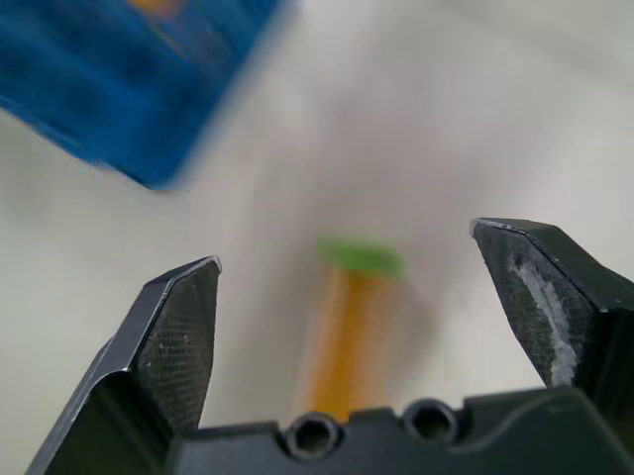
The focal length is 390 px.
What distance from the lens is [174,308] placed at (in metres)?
0.08

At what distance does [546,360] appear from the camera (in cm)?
7.4

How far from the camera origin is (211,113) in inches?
7.26

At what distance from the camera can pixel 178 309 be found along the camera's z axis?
7.9 centimetres

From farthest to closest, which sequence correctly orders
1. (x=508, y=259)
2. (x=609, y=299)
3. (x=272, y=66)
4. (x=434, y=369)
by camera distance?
(x=272, y=66) → (x=434, y=369) → (x=508, y=259) → (x=609, y=299)

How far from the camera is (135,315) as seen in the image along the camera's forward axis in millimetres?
71

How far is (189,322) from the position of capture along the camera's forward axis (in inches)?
3.27

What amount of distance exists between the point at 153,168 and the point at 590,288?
17.6cm

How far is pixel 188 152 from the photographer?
7.30 inches

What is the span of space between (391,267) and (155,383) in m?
0.11

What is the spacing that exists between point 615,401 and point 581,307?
16 millimetres

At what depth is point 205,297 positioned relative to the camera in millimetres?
95

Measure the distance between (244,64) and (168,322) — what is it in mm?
145

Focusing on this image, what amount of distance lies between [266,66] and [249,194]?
0.207ft

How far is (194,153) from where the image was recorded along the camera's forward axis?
0.19 m

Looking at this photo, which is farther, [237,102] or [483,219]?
[237,102]

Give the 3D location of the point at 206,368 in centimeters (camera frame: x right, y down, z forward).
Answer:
(-2.4, 3.0, 9.0)

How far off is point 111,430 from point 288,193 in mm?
129

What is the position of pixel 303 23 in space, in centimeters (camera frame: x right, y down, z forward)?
(-0.4, -10.4, 18.8)

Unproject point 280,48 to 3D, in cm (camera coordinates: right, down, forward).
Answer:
(-1.5, -9.1, 18.8)

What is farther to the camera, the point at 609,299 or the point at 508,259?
the point at 508,259

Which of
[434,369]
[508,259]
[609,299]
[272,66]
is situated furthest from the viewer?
[272,66]

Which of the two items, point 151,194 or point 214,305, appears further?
point 151,194
